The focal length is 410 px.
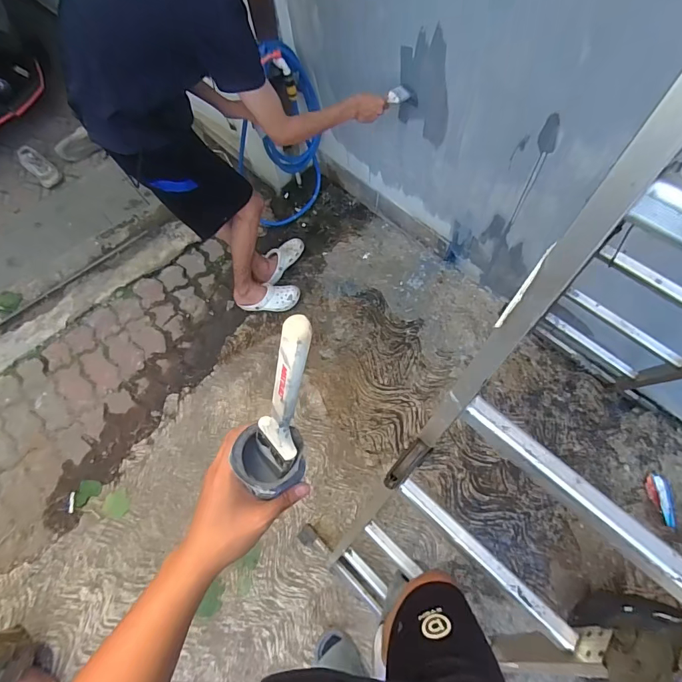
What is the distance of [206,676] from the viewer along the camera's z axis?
4.142ft

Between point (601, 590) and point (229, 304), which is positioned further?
point (229, 304)

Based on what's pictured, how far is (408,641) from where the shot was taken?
63.2cm

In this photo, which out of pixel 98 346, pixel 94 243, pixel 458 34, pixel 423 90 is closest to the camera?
pixel 458 34

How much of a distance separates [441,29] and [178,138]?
29.98 inches

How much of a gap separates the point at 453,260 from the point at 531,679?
1.463 meters

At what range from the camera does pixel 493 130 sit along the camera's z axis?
1201 millimetres

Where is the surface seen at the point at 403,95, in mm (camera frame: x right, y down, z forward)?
(194, -756, 1267)

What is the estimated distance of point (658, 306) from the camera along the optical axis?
42.10 inches

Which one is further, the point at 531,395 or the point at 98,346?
the point at 98,346

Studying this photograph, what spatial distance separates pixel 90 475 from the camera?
1.542 m

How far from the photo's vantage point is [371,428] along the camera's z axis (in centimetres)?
156.0

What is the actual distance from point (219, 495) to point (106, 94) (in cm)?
97.3

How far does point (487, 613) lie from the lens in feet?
4.226

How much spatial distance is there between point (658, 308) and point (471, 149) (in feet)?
2.314

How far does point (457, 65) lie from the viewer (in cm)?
114.3

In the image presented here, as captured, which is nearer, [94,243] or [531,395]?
[531,395]

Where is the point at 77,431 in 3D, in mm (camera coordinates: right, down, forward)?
(-1028, 352, 1604)

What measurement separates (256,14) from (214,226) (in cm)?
73.2

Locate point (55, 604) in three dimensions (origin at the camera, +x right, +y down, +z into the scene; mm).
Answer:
(-946, 873, 1363)

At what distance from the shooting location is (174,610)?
1.221 feet

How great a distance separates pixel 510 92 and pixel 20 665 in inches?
83.02

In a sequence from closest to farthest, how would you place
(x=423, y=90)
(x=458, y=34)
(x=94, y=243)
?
(x=458, y=34) → (x=423, y=90) → (x=94, y=243)
